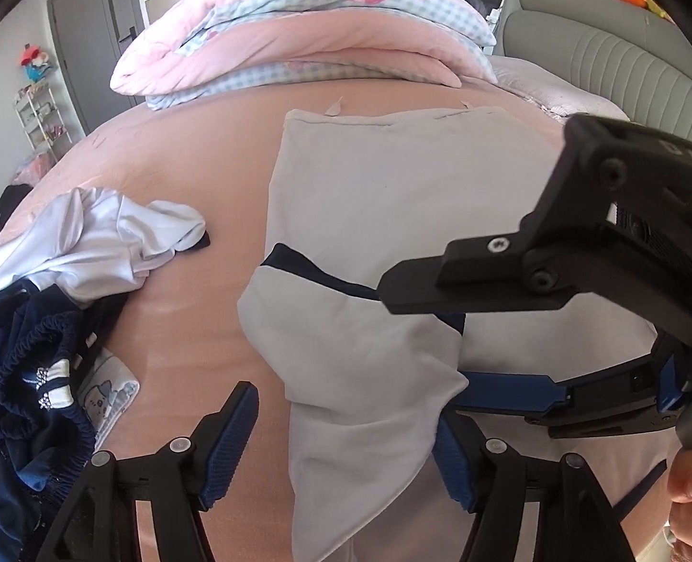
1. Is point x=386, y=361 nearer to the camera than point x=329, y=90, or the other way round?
point x=386, y=361
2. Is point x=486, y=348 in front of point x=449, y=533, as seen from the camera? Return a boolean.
false
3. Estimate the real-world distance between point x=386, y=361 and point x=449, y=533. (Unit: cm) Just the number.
8.4
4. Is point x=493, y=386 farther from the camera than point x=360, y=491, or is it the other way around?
point x=493, y=386
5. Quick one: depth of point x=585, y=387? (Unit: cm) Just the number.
8.7
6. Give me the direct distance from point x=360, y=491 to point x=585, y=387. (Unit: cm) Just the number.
10.1
